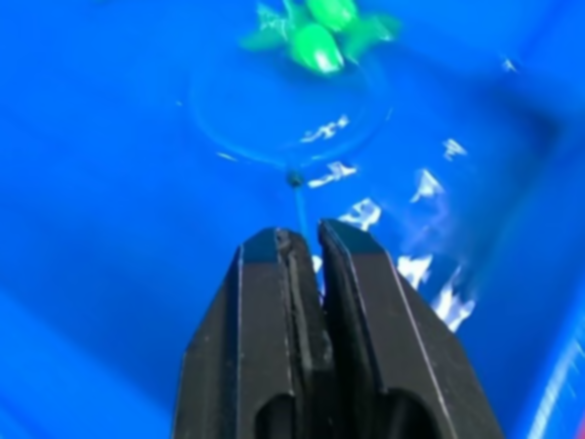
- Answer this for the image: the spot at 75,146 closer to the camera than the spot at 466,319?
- no
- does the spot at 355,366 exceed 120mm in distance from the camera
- no
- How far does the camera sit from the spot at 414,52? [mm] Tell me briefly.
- 188mm or so.
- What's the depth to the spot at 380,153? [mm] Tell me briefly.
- Looks like 178mm.
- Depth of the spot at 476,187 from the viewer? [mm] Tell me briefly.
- About 174mm.
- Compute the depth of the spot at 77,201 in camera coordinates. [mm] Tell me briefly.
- Looks like 175mm.
